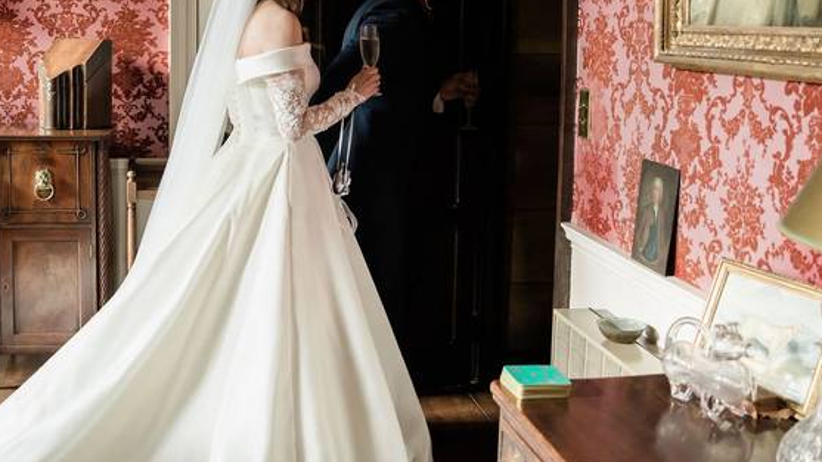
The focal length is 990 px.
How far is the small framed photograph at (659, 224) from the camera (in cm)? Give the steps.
Opposite edges: (662, 163), (652, 270)
Physical span ≈ 31.4 cm
Span in pixels = √((662 - 652)² + (270 - 163)²) = 107 px
Distance = focal length × physical span / span in pixels = 990 × 31.4 / 107 = 290.5 cm
